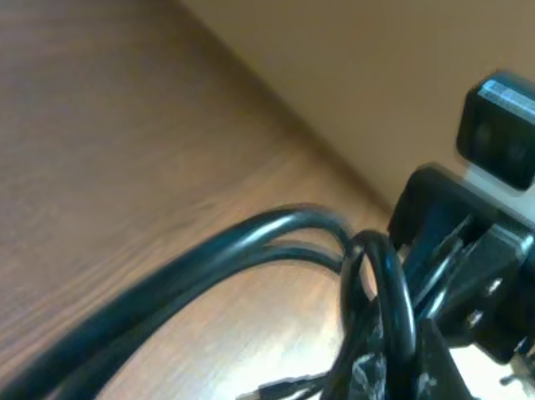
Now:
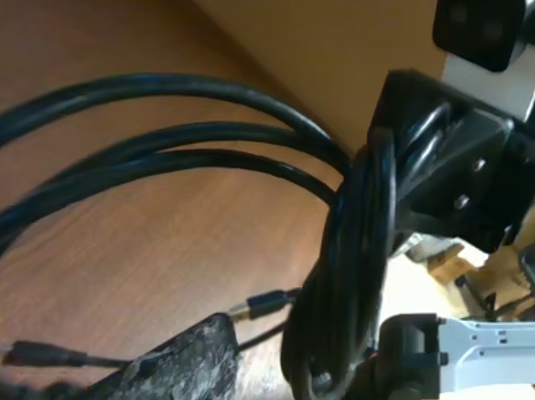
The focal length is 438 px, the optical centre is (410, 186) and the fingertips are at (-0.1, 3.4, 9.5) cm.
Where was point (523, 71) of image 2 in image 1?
out of view
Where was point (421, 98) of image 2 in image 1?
[442, 203]
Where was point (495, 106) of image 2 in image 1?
[517, 216]
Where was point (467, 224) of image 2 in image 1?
[481, 333]
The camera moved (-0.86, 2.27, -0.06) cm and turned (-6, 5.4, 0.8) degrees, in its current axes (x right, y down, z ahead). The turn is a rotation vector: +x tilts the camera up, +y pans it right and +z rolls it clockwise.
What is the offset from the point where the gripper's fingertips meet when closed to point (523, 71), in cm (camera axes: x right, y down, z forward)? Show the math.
In image 1: out of view, so can't triangulate
Depth by eye ≈ 22.1 cm
Right of the camera = (x - centre x) * depth / focal length = (523 - 410) * 22.1 / 438 = 5.7 cm
Down from the camera = (y - centre y) * depth / focal length = (71 - 186) * 22.1 / 438 = -5.8 cm
From the fingertips = (right, down, depth) - fingertips = (5.7, -5.8, 22.1) - (-0.1, 3.4, 9.5) = (5.8, -9.2, 12.6) cm
If I closed now, would that point be between the fingertips? no
